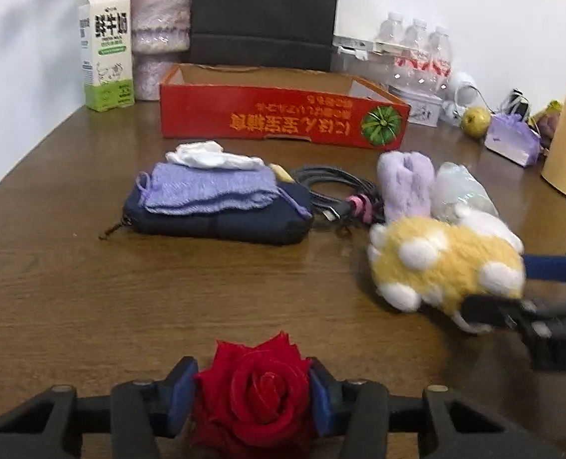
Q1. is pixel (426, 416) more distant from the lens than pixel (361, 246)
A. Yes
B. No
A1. B.

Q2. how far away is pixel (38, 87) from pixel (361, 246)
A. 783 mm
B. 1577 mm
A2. A.

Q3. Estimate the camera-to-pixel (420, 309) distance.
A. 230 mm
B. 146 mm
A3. A.

